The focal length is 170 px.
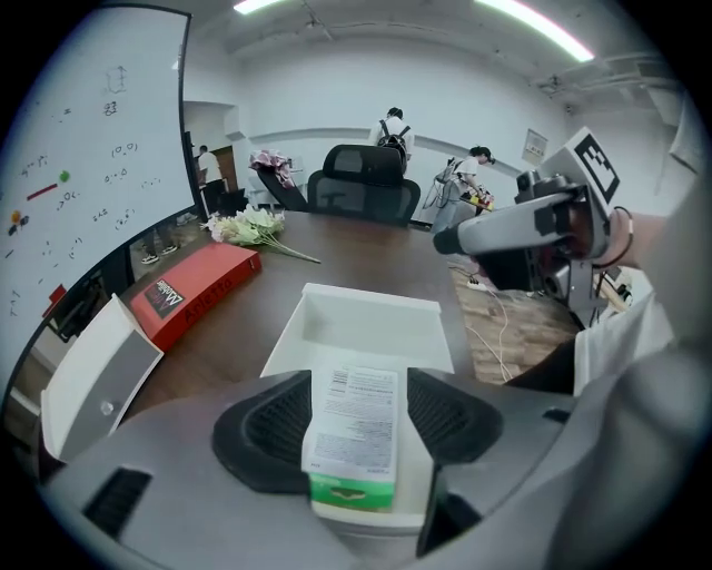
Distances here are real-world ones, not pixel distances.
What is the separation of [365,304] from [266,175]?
1.369 metres

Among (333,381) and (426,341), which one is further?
(426,341)

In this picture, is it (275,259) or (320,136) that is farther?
(320,136)

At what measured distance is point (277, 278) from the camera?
0.313m

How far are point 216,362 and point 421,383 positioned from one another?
0.819 ft

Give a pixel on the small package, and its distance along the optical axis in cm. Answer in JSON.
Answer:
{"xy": [354, 429], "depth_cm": 11.8}

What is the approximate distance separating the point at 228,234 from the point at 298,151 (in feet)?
9.381

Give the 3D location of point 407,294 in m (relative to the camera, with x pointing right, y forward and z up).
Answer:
(0.094, 0.310, -0.017)

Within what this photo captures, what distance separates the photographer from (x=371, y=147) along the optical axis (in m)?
0.597

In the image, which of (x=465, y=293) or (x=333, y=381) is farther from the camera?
(x=465, y=293)

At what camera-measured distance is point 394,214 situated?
0.681m

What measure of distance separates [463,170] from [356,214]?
1.587 m

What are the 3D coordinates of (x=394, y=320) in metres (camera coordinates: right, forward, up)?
(0.046, 0.208, -0.044)

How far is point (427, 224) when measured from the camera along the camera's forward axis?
262.2 cm

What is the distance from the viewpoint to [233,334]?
211mm

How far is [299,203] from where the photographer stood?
127.9cm

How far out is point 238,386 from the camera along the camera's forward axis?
61 mm

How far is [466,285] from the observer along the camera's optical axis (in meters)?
1.525
